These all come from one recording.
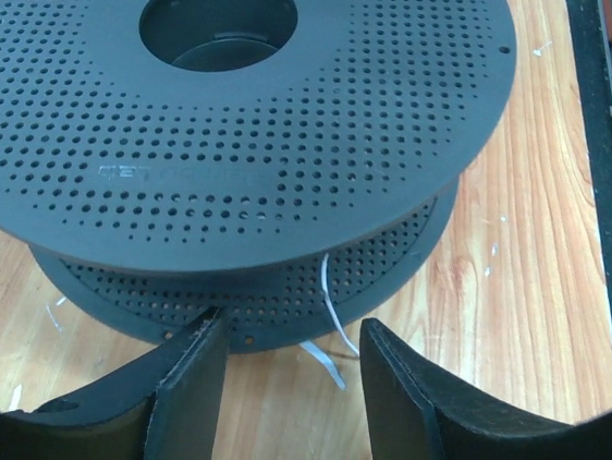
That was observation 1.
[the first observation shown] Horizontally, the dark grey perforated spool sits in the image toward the left.
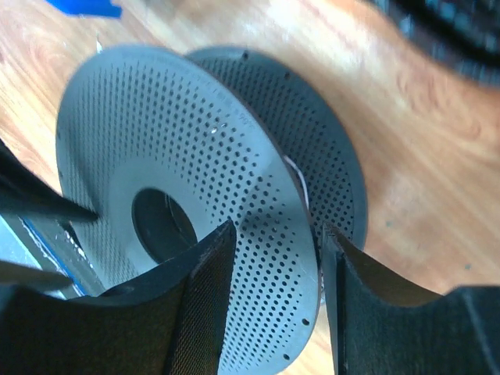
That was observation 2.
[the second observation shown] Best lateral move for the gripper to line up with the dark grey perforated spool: left.
